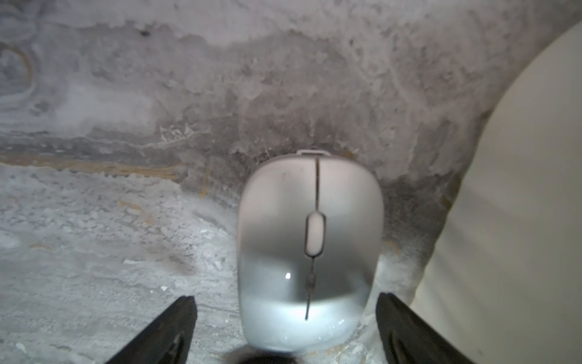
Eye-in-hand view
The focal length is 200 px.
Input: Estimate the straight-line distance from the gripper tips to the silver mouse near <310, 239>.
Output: 4.2 cm
